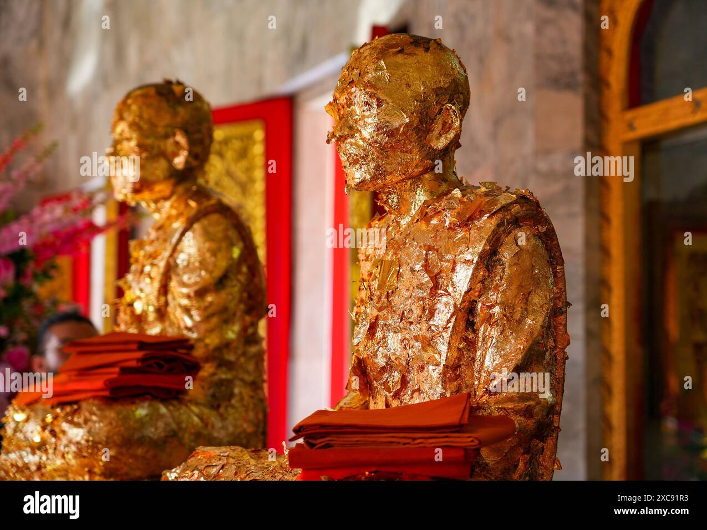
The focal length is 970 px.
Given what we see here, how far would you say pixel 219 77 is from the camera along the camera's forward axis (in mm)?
7413

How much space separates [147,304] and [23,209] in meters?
9.32

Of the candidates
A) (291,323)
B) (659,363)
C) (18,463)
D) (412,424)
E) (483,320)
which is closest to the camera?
(412,424)

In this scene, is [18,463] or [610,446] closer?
[18,463]

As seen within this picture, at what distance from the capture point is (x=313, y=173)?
6805mm

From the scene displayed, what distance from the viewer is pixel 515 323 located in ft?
6.65

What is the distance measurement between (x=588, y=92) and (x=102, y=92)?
286 inches

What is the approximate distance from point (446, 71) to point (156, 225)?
1575 millimetres

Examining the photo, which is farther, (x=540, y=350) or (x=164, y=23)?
(x=164, y=23)

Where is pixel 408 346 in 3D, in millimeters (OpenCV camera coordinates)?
(125, 183, 2195)

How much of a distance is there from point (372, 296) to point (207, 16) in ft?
18.7

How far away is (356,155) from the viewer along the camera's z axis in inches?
89.3

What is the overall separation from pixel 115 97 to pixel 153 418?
7.39m

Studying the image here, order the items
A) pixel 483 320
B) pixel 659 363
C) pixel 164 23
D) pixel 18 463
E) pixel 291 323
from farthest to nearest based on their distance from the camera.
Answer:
1. pixel 164 23
2. pixel 291 323
3. pixel 659 363
4. pixel 18 463
5. pixel 483 320

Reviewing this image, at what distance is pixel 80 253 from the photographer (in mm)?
4671

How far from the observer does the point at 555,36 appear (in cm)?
412

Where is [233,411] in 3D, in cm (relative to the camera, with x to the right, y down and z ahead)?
(-40, 48, 323)

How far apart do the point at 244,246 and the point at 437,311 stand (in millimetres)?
1332

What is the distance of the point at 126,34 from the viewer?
9.54 meters

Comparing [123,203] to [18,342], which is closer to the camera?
[18,342]

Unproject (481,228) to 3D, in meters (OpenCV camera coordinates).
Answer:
(0.28, -0.08, 2.12)

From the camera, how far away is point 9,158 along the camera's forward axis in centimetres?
436

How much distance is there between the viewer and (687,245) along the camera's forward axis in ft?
12.8
